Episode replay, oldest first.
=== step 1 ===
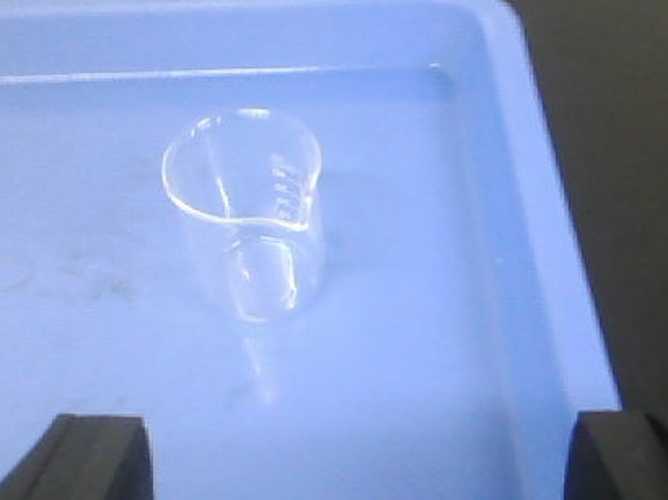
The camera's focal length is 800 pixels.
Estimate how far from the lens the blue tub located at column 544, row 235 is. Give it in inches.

Around 10.8 in.

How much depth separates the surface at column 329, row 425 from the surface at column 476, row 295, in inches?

Around 1.8 in.

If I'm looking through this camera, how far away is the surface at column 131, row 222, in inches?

Around 12.2 in.

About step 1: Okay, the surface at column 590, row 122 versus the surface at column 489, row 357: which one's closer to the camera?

The surface at column 489, row 357.

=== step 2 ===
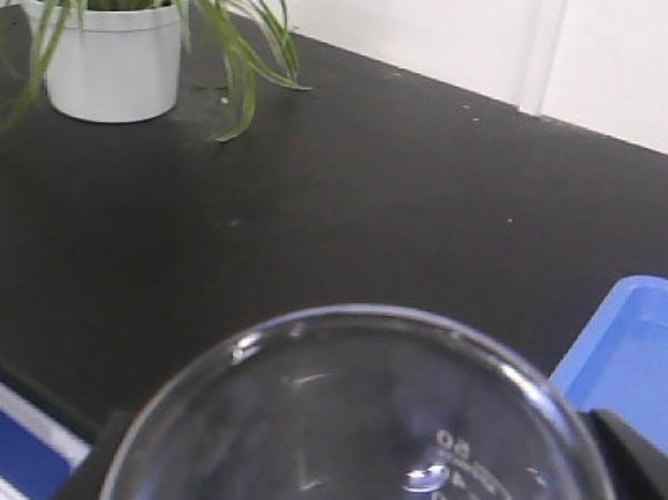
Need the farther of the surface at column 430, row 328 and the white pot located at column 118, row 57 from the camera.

The white pot located at column 118, row 57.

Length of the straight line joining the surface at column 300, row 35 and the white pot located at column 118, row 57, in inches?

Around 16.9 in.

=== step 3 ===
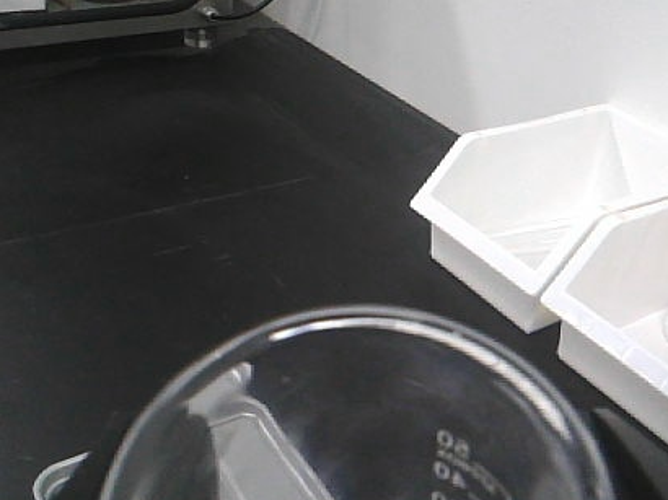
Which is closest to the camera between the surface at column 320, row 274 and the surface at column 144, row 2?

The surface at column 320, row 274.

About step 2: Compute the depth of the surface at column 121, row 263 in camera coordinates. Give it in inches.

Around 26.6 in.

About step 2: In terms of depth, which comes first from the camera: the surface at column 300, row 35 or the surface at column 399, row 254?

The surface at column 399, row 254.

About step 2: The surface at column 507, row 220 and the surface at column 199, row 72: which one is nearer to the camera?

The surface at column 507, row 220.

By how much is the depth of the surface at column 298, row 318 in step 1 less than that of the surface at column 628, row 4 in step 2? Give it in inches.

24.2 in.

